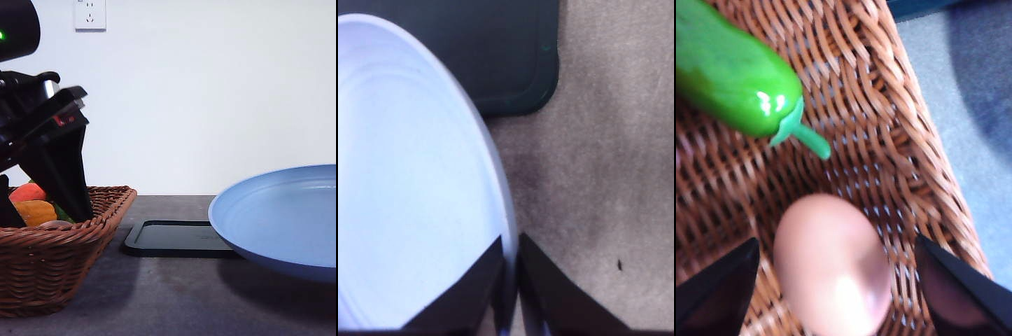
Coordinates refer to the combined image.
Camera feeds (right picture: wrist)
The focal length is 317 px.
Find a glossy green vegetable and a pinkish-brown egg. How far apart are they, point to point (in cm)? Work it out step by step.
Glossy green vegetable: pixel (707, 63), depth ≈ 10.1 cm
Pinkish-brown egg: pixel (833, 267), depth ≈ 11.5 cm
Offset in the image plane ≈ 8.0 cm
Depth offset = 11.5 − 10.1 = 1.4 cm
Distance = √(offset in the image plane² + depth offset²) = √(8.0² + 1.4²) = 8.1 cm
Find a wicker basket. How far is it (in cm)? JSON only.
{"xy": [902, 140], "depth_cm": 11.8}
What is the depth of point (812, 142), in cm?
11.8
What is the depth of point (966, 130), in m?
0.213
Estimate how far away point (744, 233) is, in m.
0.138
